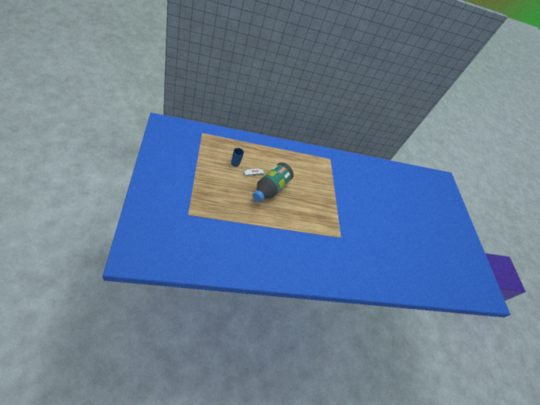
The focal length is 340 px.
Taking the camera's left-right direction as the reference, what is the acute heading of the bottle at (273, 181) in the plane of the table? 54 deg.
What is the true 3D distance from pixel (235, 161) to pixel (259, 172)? 79 mm.
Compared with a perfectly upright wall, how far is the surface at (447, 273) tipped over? 90 deg.
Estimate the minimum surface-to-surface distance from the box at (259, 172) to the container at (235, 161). 23 mm.
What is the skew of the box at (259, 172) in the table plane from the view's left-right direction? 19 deg.
